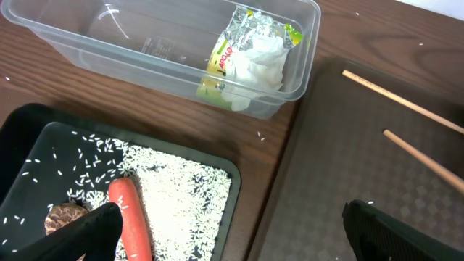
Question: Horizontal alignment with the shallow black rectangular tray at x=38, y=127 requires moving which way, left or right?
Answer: Left.

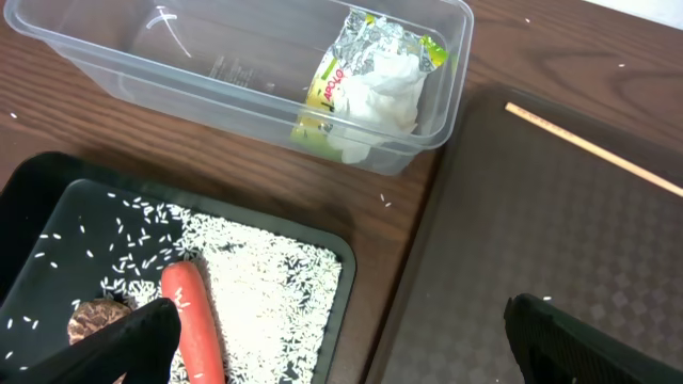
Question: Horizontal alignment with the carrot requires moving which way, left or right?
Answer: Left.

